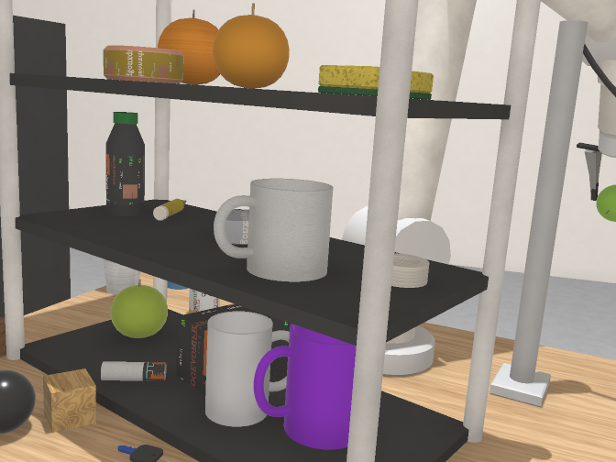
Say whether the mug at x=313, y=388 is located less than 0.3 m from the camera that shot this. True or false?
false
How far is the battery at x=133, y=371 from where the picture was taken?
From the lens, the battery at x=133, y=371 is about 0.709 m away.
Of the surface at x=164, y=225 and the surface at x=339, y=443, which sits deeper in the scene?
Of the surface at x=164, y=225 and the surface at x=339, y=443, the one with the larger depth is the surface at x=164, y=225.
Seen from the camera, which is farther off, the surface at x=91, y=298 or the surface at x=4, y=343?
Ranking the surface at x=91, y=298 and the surface at x=4, y=343 by depth, the farther comes out as the surface at x=91, y=298.
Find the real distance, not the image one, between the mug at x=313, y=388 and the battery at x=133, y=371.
Going straight from the mug at x=313, y=388 to the battery at x=133, y=371 covers 0.231 m.
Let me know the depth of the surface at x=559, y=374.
From the viewpoint of this photo, the surface at x=559, y=374 is 0.843 m away.
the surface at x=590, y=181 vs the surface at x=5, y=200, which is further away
Comparing the surface at x=590, y=181 with the surface at x=5, y=200, the object at greater depth is the surface at x=590, y=181.
